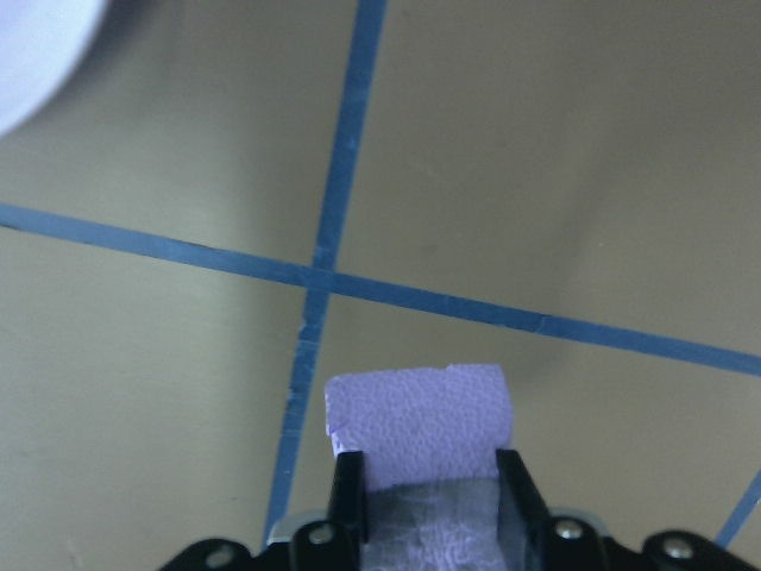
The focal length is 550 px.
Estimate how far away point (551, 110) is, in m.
0.21
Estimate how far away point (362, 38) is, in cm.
19.6
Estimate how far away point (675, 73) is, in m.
0.20
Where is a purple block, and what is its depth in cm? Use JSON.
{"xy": [426, 425], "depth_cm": 16.3}
